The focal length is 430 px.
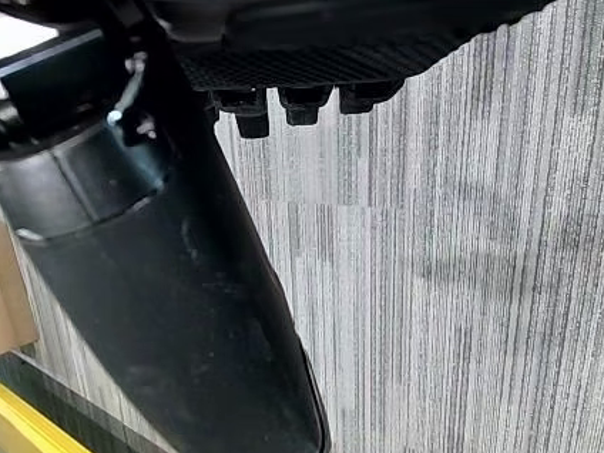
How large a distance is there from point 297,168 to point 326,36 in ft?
2.52

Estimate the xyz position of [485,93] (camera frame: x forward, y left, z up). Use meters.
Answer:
(0.634, -0.251, 0.184)

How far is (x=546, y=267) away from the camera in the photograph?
0.65 m

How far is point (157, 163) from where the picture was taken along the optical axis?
0.211 feet

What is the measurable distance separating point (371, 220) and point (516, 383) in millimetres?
339

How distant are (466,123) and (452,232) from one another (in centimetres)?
16.4

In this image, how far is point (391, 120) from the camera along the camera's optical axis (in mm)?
707

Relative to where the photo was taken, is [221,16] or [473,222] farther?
[473,222]

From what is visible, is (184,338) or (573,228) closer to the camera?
(184,338)

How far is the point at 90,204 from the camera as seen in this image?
0.06 metres

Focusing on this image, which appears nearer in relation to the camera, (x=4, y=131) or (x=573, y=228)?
(x=4, y=131)

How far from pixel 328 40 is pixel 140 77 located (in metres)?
0.03

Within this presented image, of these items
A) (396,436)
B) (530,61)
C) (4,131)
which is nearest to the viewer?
(4,131)

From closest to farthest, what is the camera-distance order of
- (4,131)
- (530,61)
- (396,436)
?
(4,131)
(530,61)
(396,436)

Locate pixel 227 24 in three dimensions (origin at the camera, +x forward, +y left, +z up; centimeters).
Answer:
(6.2, 1.1, 2.9)

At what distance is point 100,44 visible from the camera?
57 mm

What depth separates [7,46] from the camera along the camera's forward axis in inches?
2.14

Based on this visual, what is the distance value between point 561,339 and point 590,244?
0.15 m

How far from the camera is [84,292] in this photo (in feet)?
0.23

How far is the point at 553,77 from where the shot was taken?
23.38 inches

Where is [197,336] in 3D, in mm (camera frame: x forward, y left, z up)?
(77, 19, -20)

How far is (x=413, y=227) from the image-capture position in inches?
28.52

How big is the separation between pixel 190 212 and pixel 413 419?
0.85m
